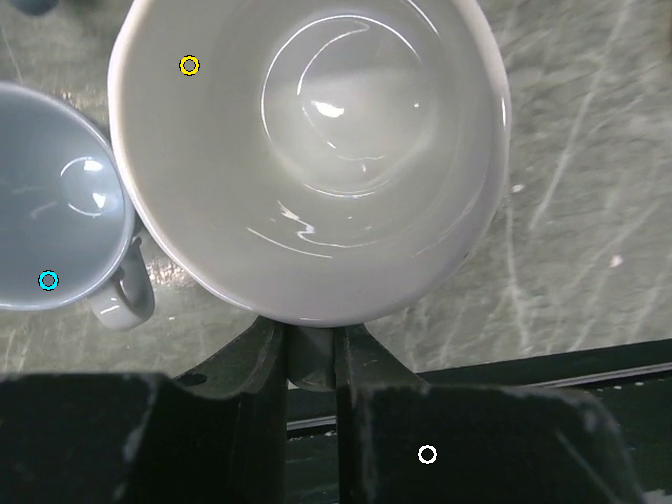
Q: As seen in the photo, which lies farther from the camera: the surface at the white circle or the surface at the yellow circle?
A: surface at the yellow circle
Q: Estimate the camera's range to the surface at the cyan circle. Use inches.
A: 6.7
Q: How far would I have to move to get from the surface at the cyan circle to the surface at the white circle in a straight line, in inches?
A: 7.5
